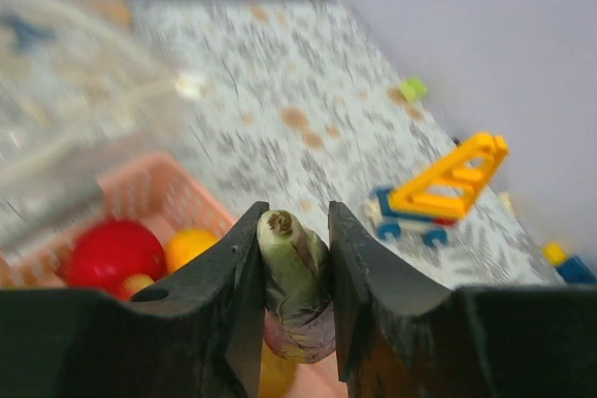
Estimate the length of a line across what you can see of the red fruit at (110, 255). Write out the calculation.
Real size ≈ 6.9 cm
Edges: (74, 248), (165, 266)
Size in the image = √((165 - 74)² + (266 - 248)²) = 93 px
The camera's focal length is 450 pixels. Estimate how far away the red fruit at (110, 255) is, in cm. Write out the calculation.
Depth = focal length · real size / size in the image = 450 · 6.9 / 93 = 33.4 cm
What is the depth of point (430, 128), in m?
0.688
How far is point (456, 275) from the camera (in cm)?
52.5
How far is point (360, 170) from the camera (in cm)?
57.8
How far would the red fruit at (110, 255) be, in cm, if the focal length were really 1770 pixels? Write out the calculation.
Depth = focal length · real size / size in the image = 1770 · 6.9 / 93 = 131.3 cm
